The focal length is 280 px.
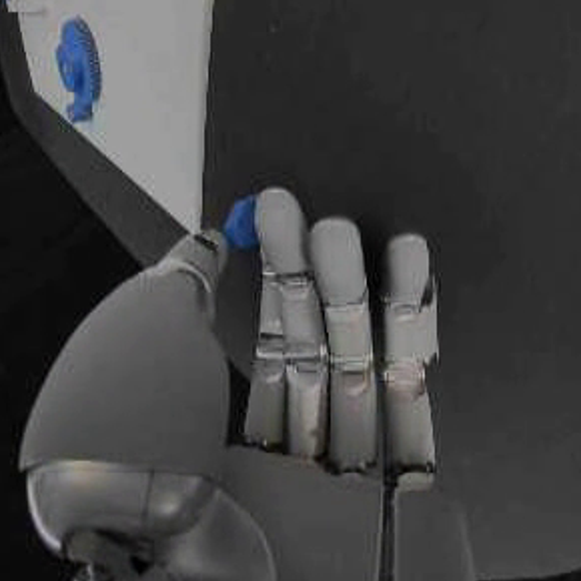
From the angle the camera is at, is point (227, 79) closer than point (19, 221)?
Yes

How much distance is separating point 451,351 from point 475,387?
0.028m

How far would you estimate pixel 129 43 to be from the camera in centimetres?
12.6

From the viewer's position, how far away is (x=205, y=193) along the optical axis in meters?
0.173

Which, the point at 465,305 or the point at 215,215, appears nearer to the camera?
the point at 465,305

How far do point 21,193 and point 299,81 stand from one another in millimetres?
1111

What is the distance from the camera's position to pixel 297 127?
119 millimetres

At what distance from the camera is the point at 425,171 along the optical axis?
10.1cm

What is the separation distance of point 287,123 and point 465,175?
0.262 feet

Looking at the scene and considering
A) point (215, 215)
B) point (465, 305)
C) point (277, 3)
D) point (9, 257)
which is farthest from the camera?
point (9, 257)

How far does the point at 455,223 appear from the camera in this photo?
0.341 ft

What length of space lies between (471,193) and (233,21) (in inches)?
4.70

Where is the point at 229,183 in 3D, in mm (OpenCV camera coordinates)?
(-37, -53, 159)

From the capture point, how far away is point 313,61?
9.9cm

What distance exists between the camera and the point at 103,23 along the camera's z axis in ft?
0.407

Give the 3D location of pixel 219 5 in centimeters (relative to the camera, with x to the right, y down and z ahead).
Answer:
(-2.8, -11.0, 9.8)

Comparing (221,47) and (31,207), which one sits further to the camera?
(31,207)

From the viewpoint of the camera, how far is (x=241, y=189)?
0.512 feet

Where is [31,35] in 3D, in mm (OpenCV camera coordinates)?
(-310, -269, 175)

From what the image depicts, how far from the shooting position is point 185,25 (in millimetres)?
106

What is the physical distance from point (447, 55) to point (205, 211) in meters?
0.160

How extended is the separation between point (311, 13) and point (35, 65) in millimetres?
402

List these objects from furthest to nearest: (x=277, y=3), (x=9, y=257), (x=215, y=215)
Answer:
(x=9, y=257), (x=215, y=215), (x=277, y=3)
